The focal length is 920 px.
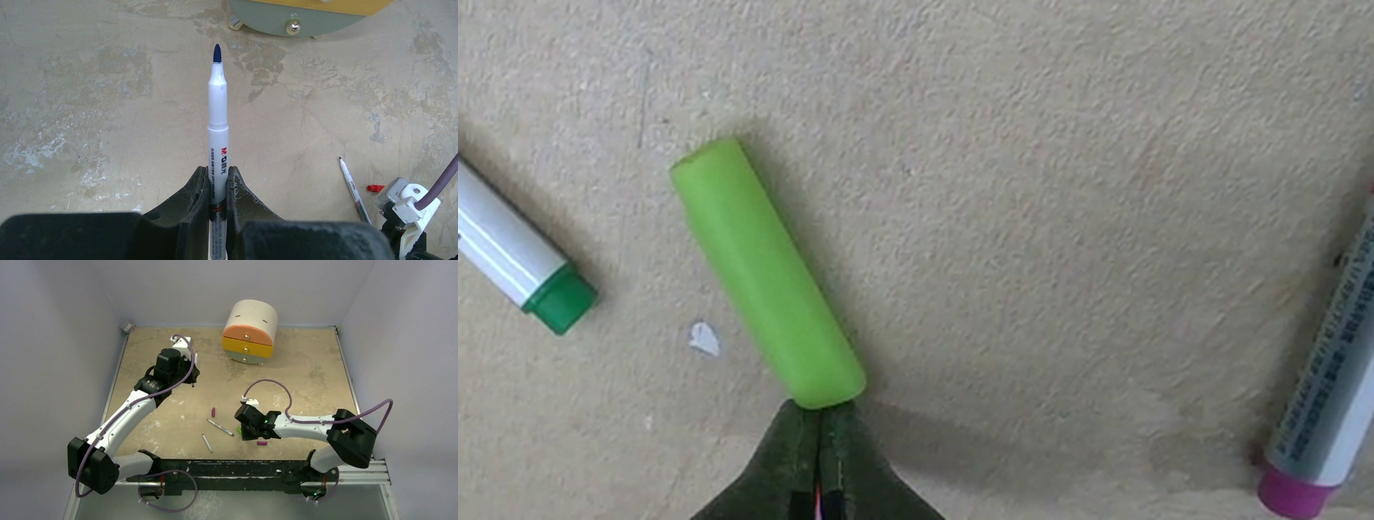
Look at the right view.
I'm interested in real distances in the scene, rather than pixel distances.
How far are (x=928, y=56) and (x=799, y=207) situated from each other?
2.9 cm

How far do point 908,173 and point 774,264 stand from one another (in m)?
0.02

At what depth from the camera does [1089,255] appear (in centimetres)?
13.2

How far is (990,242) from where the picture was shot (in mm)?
133

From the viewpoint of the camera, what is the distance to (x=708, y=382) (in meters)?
0.15

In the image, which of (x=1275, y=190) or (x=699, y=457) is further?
(x=699, y=457)

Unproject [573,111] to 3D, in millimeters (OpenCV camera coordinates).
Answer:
(-51, -22, 134)

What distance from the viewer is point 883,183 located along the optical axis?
0.433 ft

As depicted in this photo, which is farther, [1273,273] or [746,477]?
[1273,273]

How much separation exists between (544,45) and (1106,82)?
3.13 inches

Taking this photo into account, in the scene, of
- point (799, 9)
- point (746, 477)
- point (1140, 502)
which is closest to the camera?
point (746, 477)

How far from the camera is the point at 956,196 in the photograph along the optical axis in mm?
131

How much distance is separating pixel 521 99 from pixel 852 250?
55mm

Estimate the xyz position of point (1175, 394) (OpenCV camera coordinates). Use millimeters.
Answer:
(38, 20, 138)

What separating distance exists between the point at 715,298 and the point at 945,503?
0.05 meters

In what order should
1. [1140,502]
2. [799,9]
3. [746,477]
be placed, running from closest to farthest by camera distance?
[746,477] → [799,9] → [1140,502]

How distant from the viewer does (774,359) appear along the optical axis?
136 mm

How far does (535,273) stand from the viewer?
0.14m

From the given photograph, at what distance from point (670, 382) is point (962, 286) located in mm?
53

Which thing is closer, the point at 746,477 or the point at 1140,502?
the point at 746,477

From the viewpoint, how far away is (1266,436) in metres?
0.14

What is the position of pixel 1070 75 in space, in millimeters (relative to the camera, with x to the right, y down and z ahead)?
(20, -24, 122)

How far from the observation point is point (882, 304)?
139 millimetres
